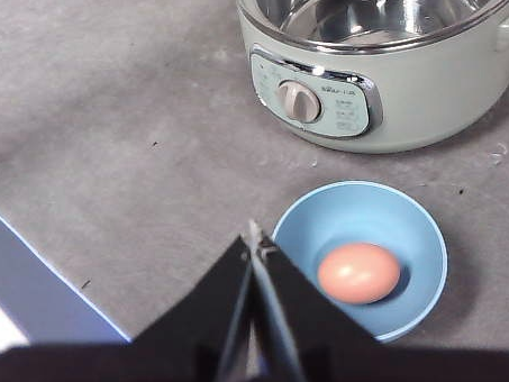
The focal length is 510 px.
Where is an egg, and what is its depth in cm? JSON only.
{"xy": [357, 272], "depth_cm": 36.1}
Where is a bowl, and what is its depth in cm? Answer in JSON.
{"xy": [414, 219], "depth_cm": 37.0}
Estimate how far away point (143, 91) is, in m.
0.590
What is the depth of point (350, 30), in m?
0.526
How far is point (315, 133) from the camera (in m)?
0.430
